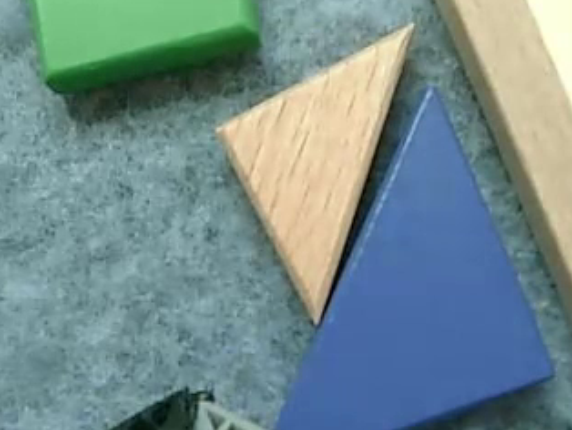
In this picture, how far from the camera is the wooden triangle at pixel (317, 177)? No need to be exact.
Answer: Depth: 0.13 meters.
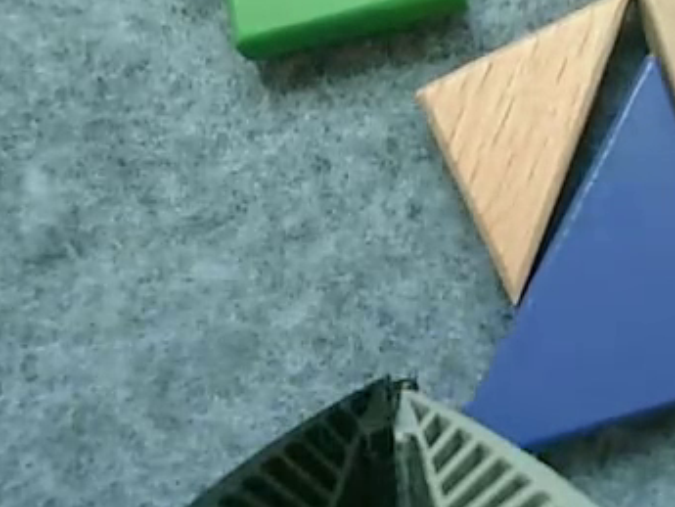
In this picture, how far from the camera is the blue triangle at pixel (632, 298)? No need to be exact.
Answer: Depth: 0.12 meters.
